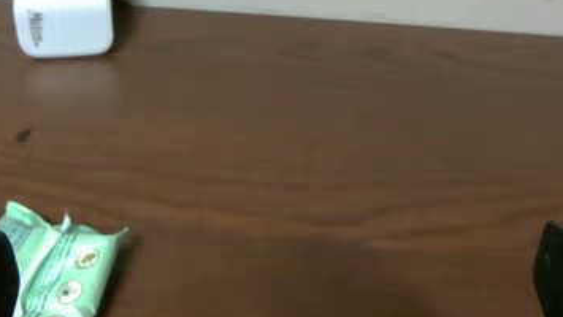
[INFO] the green packet distance from fingertips (cm): 20.9
